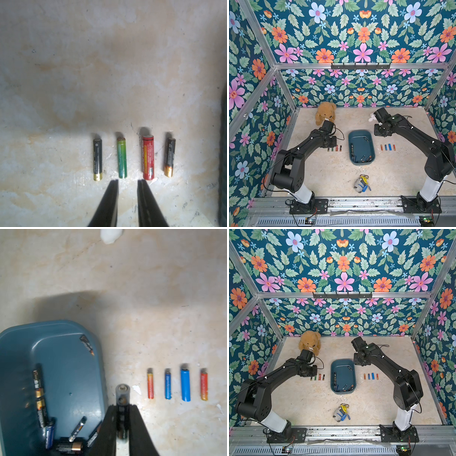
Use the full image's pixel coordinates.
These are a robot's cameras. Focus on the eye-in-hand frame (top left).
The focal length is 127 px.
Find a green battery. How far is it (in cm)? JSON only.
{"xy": [122, 158], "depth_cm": 14.3}
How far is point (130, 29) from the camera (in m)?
0.138
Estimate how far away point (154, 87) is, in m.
0.147
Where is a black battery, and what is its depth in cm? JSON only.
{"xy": [97, 159], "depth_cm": 13.9}
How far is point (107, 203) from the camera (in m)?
0.071
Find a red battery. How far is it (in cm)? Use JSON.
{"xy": [148, 157], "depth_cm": 14.2}
